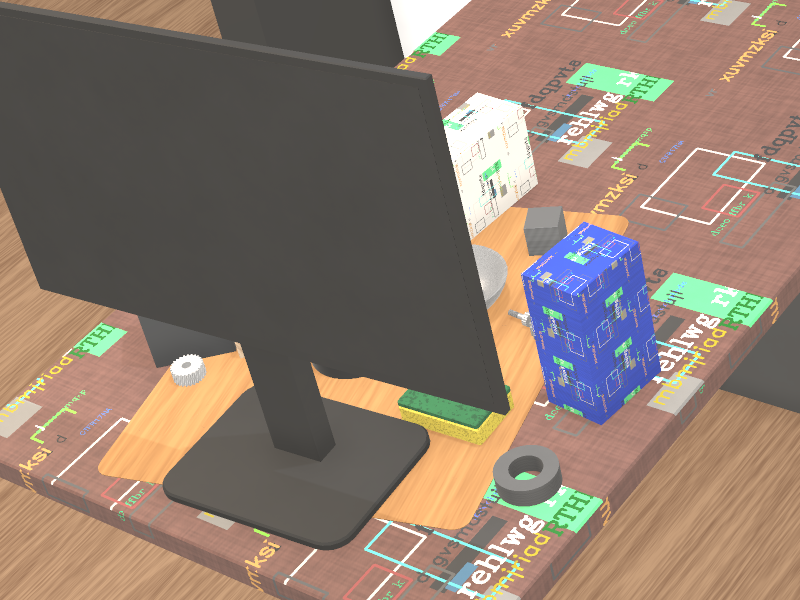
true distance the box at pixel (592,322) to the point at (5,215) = 2.4 m
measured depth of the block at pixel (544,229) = 2.1 m
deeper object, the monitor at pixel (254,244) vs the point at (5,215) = the point at (5,215)
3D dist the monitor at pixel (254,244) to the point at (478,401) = 0.2 m
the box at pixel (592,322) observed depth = 1.8 m
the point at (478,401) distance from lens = 1.7 m
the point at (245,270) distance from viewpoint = 1.8 m
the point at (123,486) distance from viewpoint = 2.0 m
